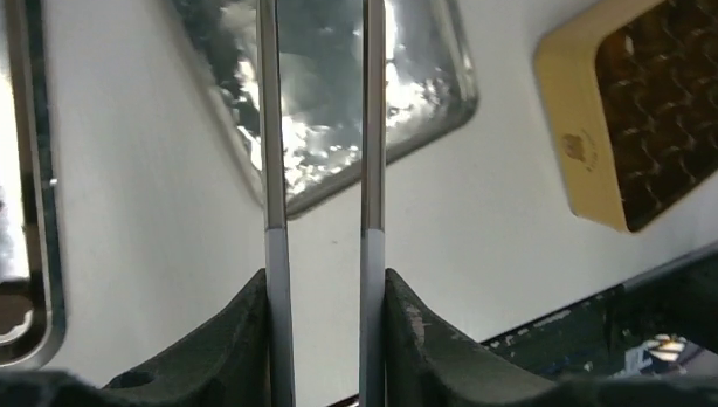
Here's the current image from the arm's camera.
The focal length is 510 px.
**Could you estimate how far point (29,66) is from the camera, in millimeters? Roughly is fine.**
263

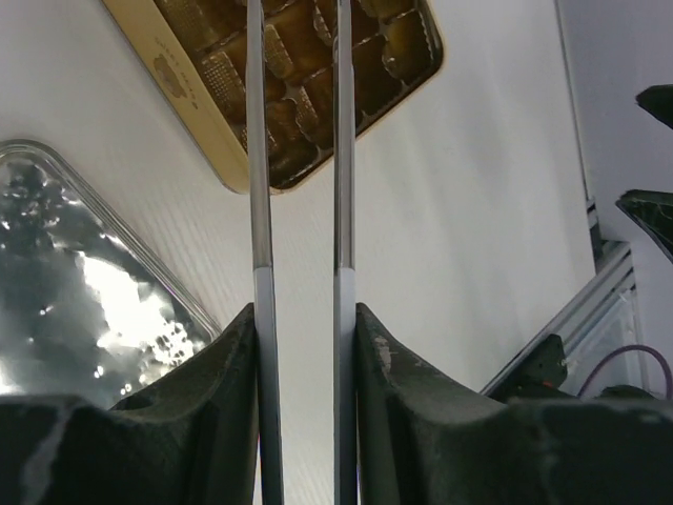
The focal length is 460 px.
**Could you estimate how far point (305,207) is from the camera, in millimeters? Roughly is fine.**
345

